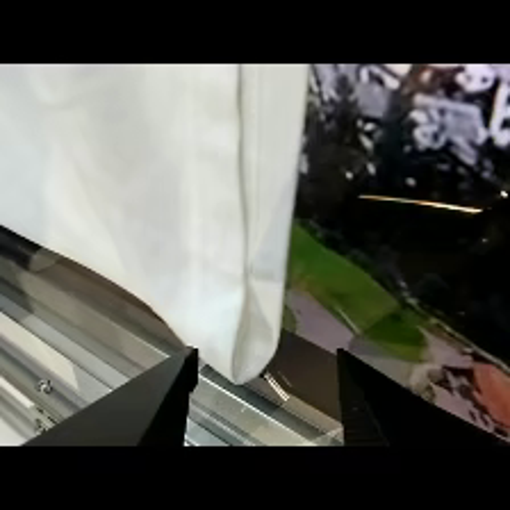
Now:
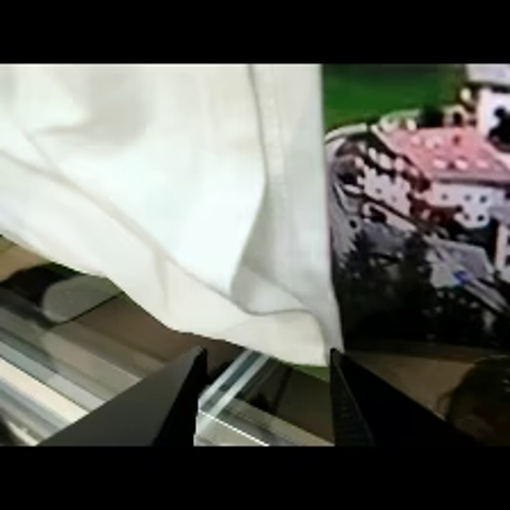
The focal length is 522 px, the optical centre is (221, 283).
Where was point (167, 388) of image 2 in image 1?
on the gripper
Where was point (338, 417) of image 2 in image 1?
on the gripper
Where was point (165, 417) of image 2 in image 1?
on the gripper
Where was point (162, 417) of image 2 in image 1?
on the gripper
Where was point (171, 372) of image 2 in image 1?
on the gripper
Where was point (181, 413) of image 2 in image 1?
on the gripper
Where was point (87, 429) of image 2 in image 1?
on the gripper
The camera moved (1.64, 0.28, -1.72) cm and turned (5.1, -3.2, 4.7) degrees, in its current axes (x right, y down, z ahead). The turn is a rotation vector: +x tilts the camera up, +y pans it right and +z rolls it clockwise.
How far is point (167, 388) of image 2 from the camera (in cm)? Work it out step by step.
Match in image 1: it moves with the camera, so can't triangulate
Estimated depth ≈ 13.1 cm
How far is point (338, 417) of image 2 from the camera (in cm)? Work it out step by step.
Match in image 1: it moves with the camera, so can't triangulate
Estimated depth ≈ 14.8 cm
